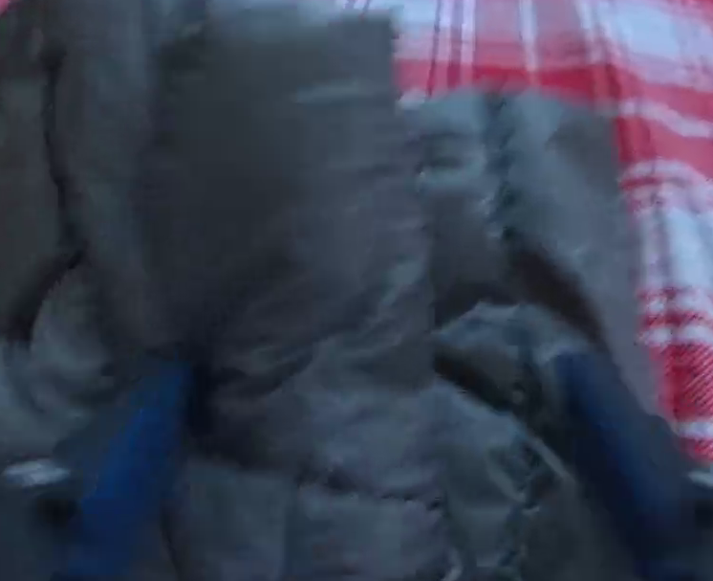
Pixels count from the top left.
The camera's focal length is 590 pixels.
From the camera, the surface at (412, 37) is more distant than the surface at (672, 222) by 8.3 centimeters.
Relative to the camera, the surface at (627, 144) sits at a depth of 26.2 centimeters.
From the lens, the surface at (471, 27) is about 32.1 centimeters away.
In camera coordinates, the surface at (647, 228) has a depth of 23.7 centimeters.
From where the picture was taken, the surface at (649, 549) is about 6.8 centimeters away.
The range from the camera to the surface at (45, 490) is 6.8 centimeters.
